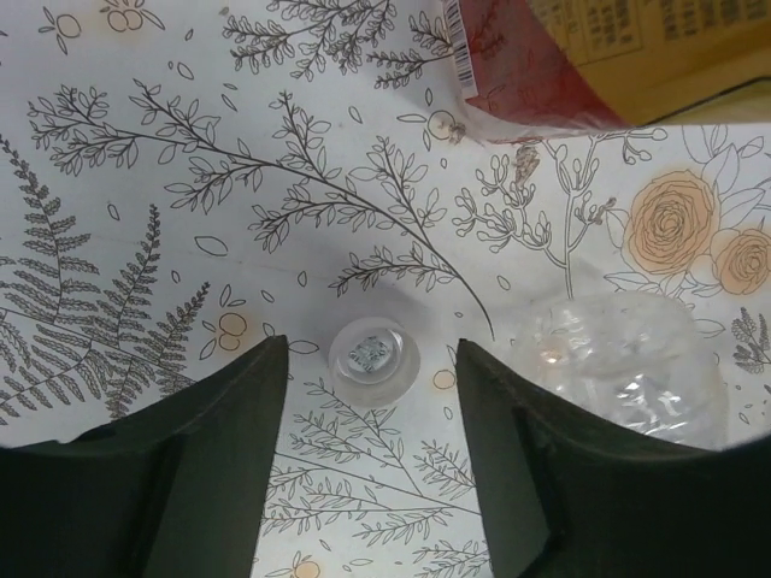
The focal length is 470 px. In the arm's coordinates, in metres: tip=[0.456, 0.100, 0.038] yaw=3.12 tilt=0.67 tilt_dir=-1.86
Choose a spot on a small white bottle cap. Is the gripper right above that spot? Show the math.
Small white bottle cap: pixel (374, 354)
Going straight down, the gripper lands at: (362, 334)
Gap right in the picture ≈ 0.004 m
Gap up in the picture ≈ -0.008 m
Picture right, in the arm's axes = (cos(yaw), sin(yaw)) = (cos(3.12), sin(3.12)) = (-1.000, 0.022)
Picture up, in the arm's axes = (-sin(yaw), cos(yaw)) = (-0.022, -1.000)
Move = gap right · picture right + gap up · picture up = 0.004 · (-1.000, 0.022) + (-0.008) · (-0.022, -1.000) = (-0.004, 0.008) m
Target = tip + move = (0.456, 0.100) + (-0.004, 0.008) = (0.452, 0.108) m
Length of the move = √((-0.004)² + 0.008²) = 0.009 m
Lined up (within 0.02 m)? 0.009 < 0.02, so yes
